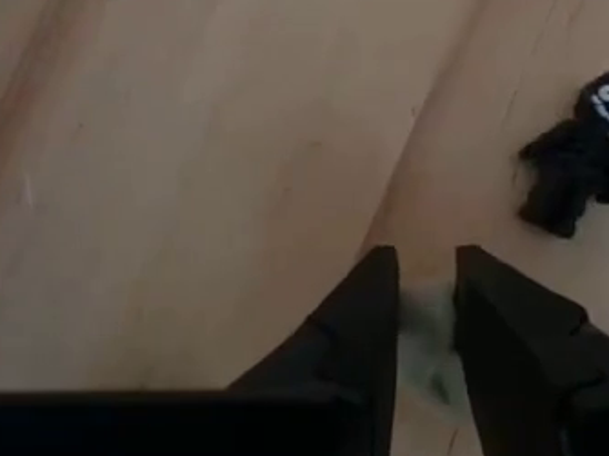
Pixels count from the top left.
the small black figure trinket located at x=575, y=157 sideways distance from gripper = Right by 2.8 cm
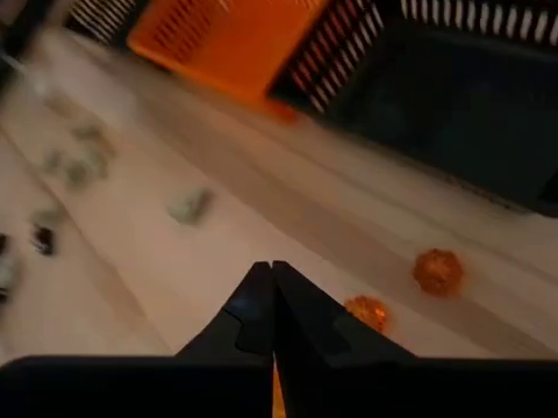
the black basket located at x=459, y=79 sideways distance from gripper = Right by 12.2 cm
